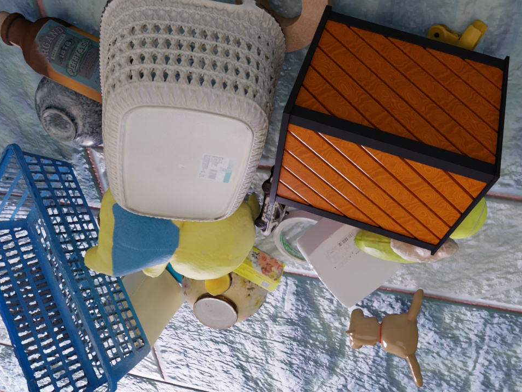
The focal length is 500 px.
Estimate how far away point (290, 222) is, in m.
0.692
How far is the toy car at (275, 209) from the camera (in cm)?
64.8
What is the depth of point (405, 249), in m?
0.540
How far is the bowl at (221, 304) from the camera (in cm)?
79.5
